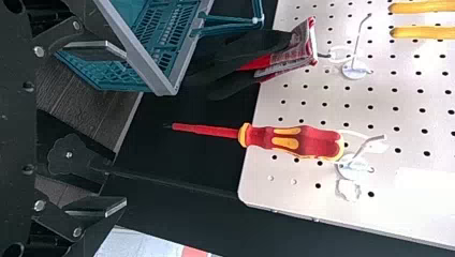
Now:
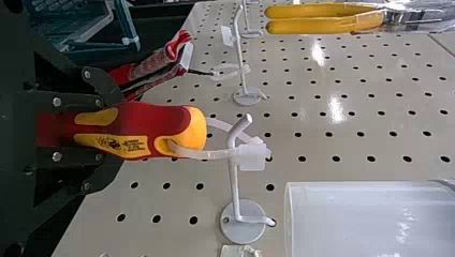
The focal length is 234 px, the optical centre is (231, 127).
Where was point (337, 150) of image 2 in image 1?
[426, 125]
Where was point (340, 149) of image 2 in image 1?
[429, 124]
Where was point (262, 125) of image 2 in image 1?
[366, 98]
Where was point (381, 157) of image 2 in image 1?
out of view
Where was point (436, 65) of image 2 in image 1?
out of view
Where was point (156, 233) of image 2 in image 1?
[297, 168]
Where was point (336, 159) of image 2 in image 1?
[424, 131]
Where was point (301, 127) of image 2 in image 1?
[399, 103]
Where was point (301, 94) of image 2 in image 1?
[402, 70]
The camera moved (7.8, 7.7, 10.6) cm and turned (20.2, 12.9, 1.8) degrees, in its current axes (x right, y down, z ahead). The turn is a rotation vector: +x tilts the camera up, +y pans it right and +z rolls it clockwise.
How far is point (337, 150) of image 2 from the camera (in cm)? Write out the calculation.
Match in image 1: (426, 125)
Lens distortion: small
Corrected for the turn = (426, 125) rotated by (-20.2, -12.9, -1.8) degrees = (358, 200)
Disparity in y = 200 - 150 = 50 px
Pixels from centre = 200 - 127 = 73 px
Depth = (focal length * move down - pixels from centre * move ahead) / disparity = (234 * 7.7 - 73 * 10.6) / 50 = (1801.8 - 773.8) / 50 = 1028 / 50 = 20.6 cm
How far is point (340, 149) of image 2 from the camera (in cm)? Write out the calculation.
Match in image 1: (429, 124)
Lens distortion: small
Corrected for the turn = (429, 124) rotated by (-20.2, -12.9, -1.8) degrees = (360, 199)
Disparity in y = 199 - 149 = 50 px
Pixels from centre = 199 - 127 = 72 px
Depth = (focal length * move down - pixels from centre * move ahead) / disparity = (234 * 7.7 - 72 * 10.6) / 50 = (1801.8 - 763.2) / 50 = 1038.6 / 50 = 20.8 cm
